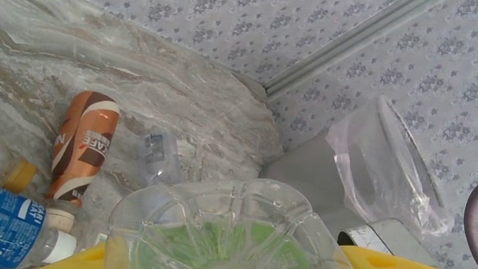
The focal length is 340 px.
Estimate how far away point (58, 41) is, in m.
0.471
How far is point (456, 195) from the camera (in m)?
0.667
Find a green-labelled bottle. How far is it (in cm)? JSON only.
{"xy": [226, 258], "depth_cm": 7.4}
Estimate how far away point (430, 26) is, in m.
0.744
